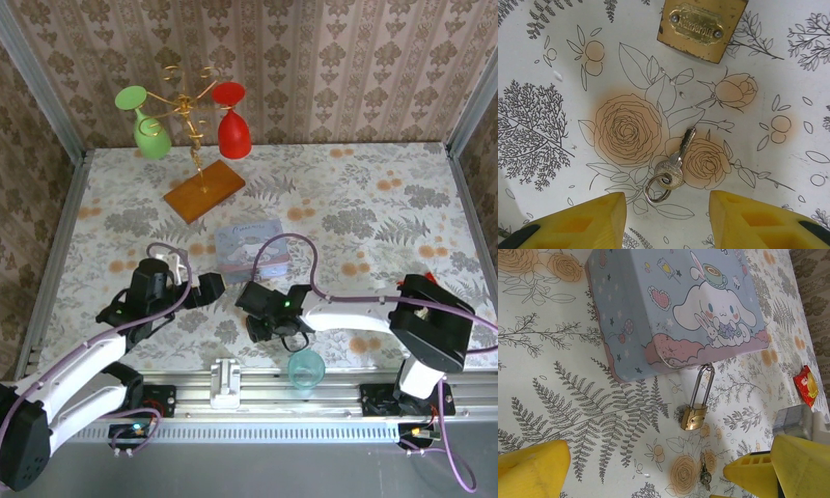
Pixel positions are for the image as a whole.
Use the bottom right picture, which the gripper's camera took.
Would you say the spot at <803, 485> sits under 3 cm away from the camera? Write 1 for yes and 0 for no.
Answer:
0
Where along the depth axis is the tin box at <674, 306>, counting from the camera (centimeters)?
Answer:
14.6 cm
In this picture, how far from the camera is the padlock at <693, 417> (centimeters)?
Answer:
21.4 cm
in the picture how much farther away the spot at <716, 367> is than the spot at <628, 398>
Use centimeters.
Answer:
9.7 cm
